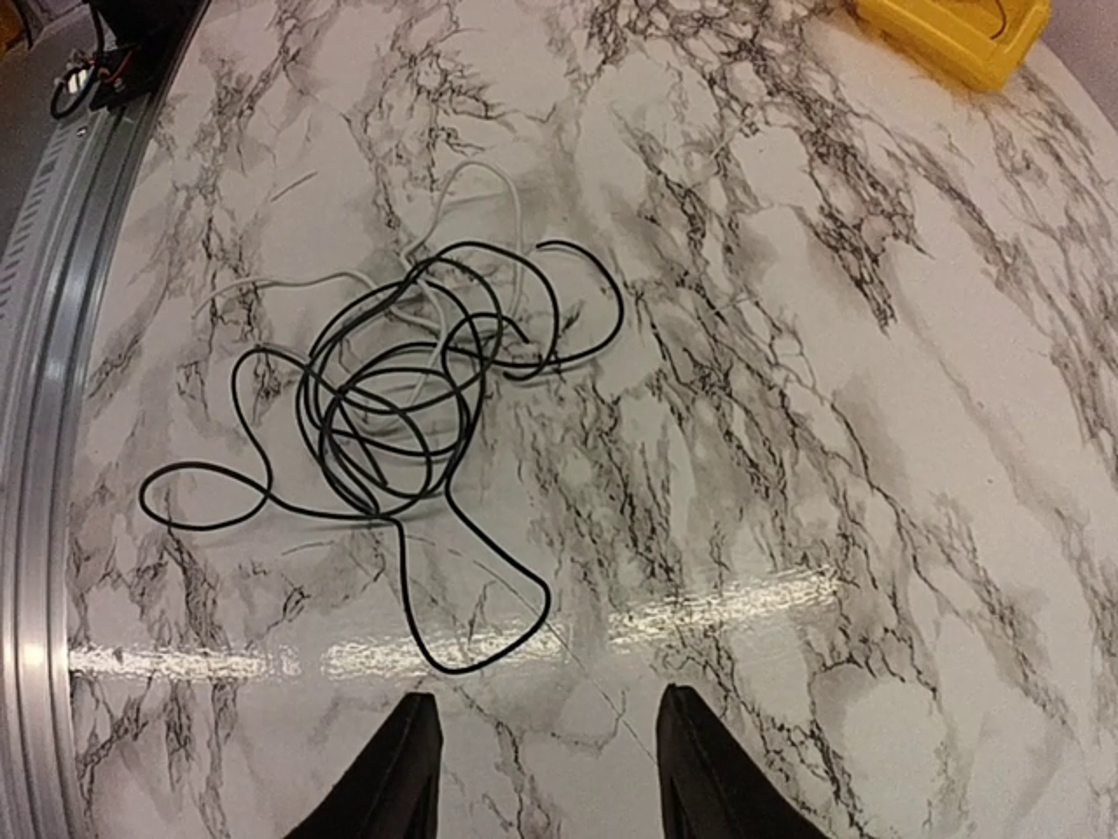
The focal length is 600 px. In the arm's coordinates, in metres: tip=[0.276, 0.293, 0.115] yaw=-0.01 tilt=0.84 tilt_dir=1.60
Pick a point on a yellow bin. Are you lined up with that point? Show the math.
Yellow bin: pixel (975, 39)
Going straight down, the gripper lands at: (561, 684)
Error right in the image ~ 0.262 m
Error up in the image ~ 0.317 m
Image right, in the arm's axes = (cos(yaw), sin(yaw)) = (cos(-0.01), sin(-0.01)) = (1.000, -0.010)
Image up, in the arm's axes = (-sin(yaw), cos(yaw)) = (0.010, 1.000)
Move = error right * image right + error up * image up = 0.262 * (1.000, -0.010) + 0.317 * (0.010, 1.000) = (0.265, 0.314) m
Goal = tip + move = (0.276, 0.293) + (0.265, 0.314) = (0.541, 0.607) m
Distance to move = sqrt(0.265**2 + 0.314**2) = 0.411 m
Lined up (within 0.02 m)? 0.411 >= 0.02, so no
